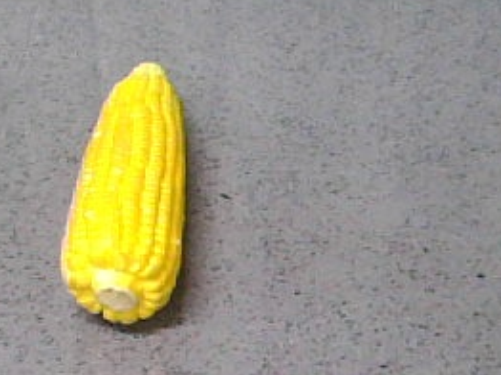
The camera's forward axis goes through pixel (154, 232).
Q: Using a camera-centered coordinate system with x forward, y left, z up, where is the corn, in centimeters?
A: (40.4, 1.1, 1.3)
